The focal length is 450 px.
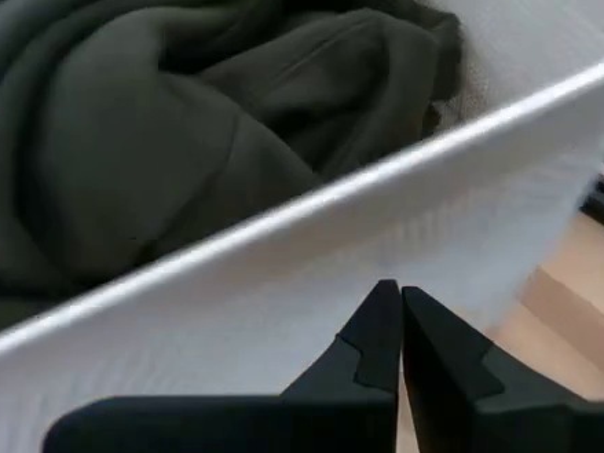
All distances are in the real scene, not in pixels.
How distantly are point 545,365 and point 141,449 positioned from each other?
0.27 meters

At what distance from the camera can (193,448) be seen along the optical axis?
3.8 centimetres

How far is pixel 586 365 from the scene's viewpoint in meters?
0.24

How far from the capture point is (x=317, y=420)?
3.6cm

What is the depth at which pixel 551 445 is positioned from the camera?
0.04 meters

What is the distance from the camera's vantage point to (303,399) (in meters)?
0.04

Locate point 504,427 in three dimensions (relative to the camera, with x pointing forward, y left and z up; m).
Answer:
(0.047, -0.023, -0.023)

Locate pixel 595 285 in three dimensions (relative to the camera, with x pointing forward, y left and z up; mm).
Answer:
(258, -184, -37)

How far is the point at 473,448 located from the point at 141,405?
4.2 cm

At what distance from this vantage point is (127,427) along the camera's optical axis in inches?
1.48

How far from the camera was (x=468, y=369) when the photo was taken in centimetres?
6.3

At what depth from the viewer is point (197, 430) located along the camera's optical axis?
0.121 ft

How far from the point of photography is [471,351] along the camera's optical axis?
68mm

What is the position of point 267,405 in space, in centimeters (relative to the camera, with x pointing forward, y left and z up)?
(3.6, 0.3, -1.4)
